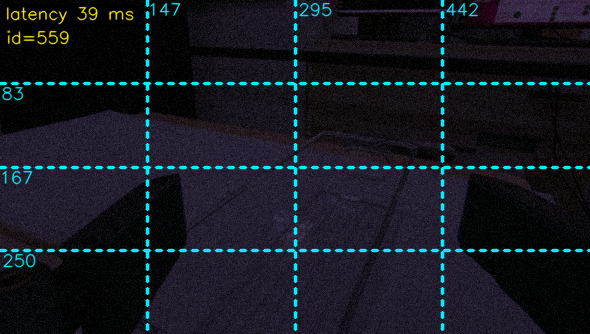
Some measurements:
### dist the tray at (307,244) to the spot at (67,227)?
226 millimeters

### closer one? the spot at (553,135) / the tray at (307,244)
the tray at (307,244)

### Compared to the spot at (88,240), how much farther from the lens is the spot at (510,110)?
1142 millimeters

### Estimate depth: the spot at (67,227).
283 millimeters

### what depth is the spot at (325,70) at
1486 millimeters

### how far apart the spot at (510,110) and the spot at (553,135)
182 millimeters

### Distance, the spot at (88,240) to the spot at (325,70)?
1519 millimeters

